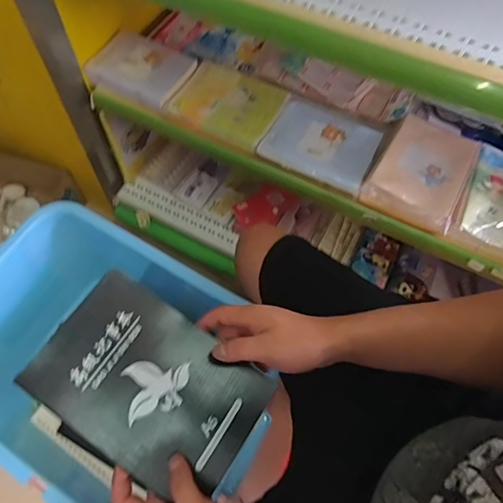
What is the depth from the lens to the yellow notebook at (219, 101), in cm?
75.6
